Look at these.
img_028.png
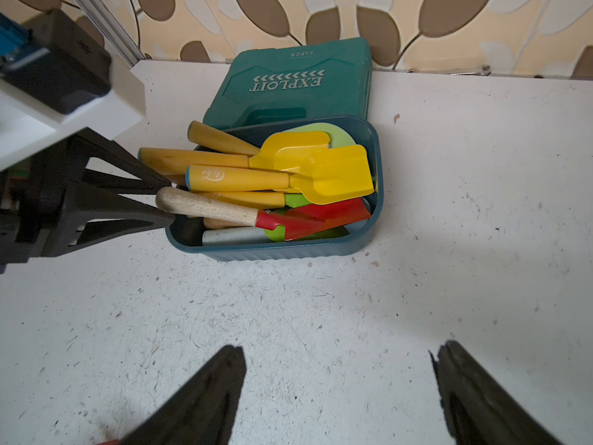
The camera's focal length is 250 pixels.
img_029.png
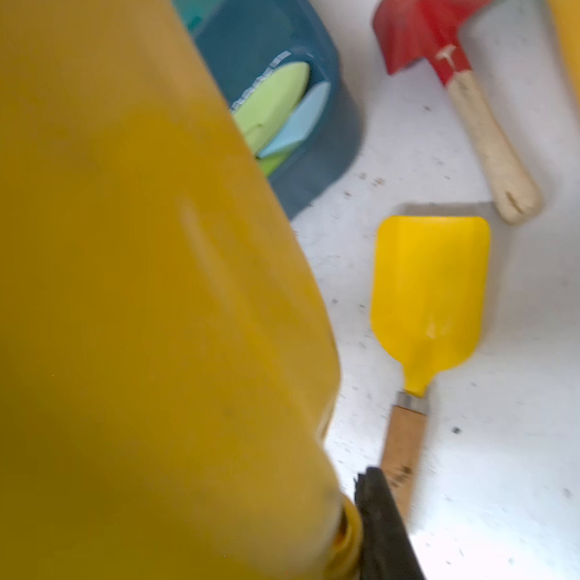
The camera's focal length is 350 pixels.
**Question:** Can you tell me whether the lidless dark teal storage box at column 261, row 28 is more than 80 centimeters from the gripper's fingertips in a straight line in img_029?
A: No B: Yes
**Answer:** A: No

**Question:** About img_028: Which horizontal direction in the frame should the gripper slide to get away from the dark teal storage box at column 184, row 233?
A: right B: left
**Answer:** A: right

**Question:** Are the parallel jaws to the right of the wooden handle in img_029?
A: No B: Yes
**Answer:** A: No

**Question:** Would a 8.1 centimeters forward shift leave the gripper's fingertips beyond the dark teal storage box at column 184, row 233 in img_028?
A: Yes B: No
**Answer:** B: No

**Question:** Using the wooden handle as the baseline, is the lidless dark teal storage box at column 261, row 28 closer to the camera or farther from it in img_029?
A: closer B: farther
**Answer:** B: farther

